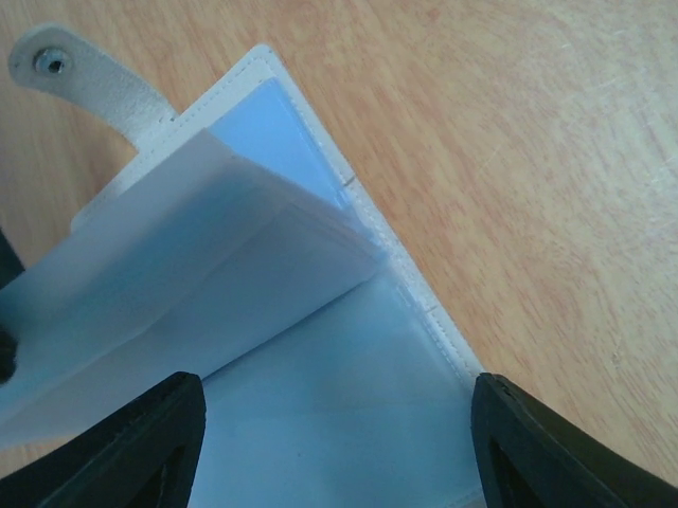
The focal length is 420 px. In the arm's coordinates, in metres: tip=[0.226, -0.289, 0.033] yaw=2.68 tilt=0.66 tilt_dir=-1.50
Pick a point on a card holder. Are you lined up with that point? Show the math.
Card holder: pixel (354, 428)
Where the gripper would land, going straight down: (364, 381)
Error right in the image ≈ -0.003 m
Error up in the image ≈ -0.013 m
Image right, in the arm's axes = (cos(yaw), sin(yaw)) = (cos(2.68), sin(2.68)) = (-0.895, 0.445)
Image up, in the arm's axes = (-sin(yaw), cos(yaw)) = (-0.445, -0.895)
Move = error right × image right + error up × image up = -0.003 × (-0.895, 0.445) + (-0.013) × (-0.445, -0.895) = (0.008, 0.010) m
Target = tip + move = (0.226, -0.289) + (0.008, 0.010) = (0.234, -0.279) m
Length of the move = √(0.008² + 0.010²) = 0.013 m
Lined up (within 0.02 m)? 0.013 < 0.02, so yes
